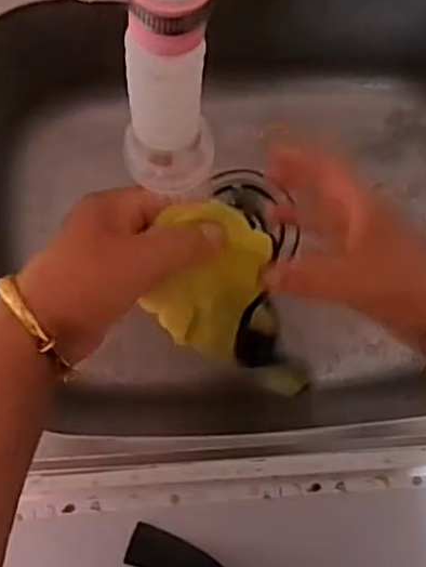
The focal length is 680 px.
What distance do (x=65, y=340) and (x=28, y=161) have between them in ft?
0.914

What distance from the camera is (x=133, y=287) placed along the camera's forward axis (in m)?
0.341

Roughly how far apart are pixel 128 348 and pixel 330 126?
28.6 centimetres

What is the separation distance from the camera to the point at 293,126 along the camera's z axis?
2.192ft

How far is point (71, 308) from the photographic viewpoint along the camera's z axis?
0.326 metres

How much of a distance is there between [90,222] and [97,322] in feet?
0.161

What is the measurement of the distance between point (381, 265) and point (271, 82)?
1.088 ft

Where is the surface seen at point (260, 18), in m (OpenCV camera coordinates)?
(0.041, -0.228, 0.614)

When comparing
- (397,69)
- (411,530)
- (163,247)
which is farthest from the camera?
(397,69)

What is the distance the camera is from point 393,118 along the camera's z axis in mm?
663

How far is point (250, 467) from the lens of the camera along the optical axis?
0.467 m

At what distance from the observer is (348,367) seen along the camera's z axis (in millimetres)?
668

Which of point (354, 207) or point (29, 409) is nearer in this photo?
point (29, 409)

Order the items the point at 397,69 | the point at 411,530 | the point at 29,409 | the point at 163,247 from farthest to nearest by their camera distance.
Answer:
1. the point at 397,69
2. the point at 411,530
3. the point at 163,247
4. the point at 29,409

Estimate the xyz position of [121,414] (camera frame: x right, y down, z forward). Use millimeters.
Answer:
(-94, 137, 701)

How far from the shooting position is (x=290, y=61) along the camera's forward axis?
640mm

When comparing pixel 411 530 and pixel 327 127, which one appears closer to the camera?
pixel 411 530

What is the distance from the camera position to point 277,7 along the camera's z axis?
603 mm

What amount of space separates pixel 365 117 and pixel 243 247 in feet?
1.120

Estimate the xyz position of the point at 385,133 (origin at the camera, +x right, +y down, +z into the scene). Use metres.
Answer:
(0.165, -0.142, 0.666)

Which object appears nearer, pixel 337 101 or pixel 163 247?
pixel 163 247

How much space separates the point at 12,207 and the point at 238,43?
0.811 ft

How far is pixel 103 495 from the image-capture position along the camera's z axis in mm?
478
